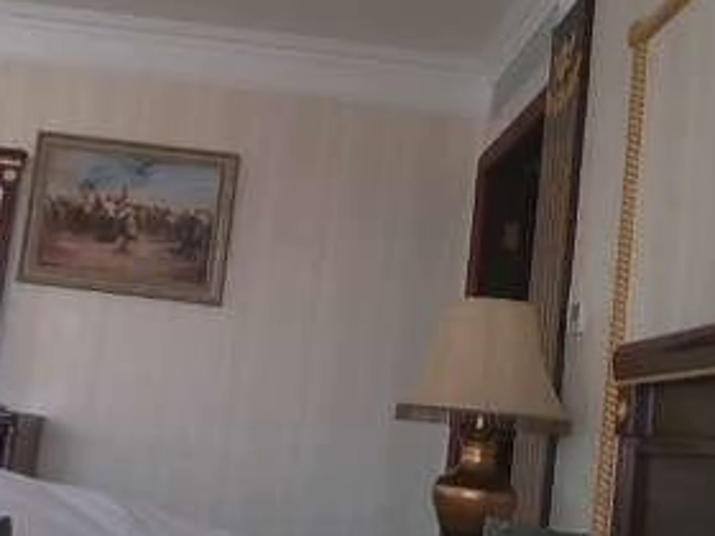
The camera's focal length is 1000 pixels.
The actual distance between the spot at pixel (126, 149) and the spot at pixel (466, 294) is close to 1.42 meters.
The depth of the spot at pixel (476, 493) is 2.49 meters.
In this image, the depth of the spot at pixel (126, 149) is roughly 3.85 meters.
From where the picture was taken, the spot at pixel (491, 208) is about 3.86 meters away.
